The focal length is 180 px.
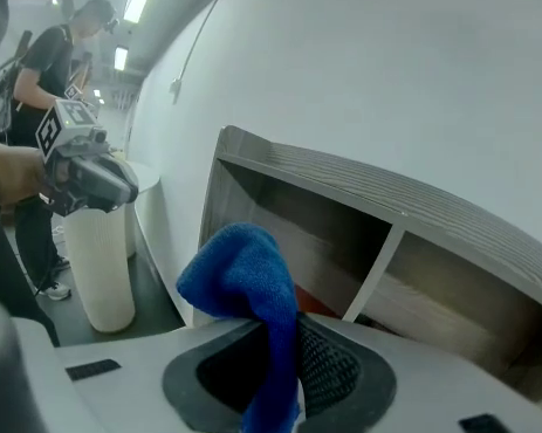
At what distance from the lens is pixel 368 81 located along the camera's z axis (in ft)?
0.836

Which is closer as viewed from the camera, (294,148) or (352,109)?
(352,109)

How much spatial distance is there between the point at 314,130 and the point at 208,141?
44.5cm

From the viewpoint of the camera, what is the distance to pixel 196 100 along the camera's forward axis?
29.41 inches

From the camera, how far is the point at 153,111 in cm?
144.6

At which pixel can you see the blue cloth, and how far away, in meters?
(248, 288), 0.097 meters

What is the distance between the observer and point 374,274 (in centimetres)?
14.1

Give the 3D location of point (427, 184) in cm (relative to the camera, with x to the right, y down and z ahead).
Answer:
(22.5, -5.1, 19.9)

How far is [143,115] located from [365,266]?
9.471 feet

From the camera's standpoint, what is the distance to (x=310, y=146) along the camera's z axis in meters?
0.339

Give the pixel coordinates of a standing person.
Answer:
(49, 64)

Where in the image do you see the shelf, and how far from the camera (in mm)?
(443,221), 174 mm

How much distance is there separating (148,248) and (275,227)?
1427mm

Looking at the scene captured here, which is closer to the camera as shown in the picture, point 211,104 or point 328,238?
point 328,238

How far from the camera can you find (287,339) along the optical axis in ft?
0.296

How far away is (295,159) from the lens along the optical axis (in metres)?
0.344

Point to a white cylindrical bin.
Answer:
[108, 263]

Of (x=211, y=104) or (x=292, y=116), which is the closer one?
(x=292, y=116)

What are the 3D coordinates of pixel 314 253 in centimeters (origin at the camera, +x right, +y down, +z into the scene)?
(8.4, 7.2, 33.2)

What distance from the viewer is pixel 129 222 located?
1253 millimetres

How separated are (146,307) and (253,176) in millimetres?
1101
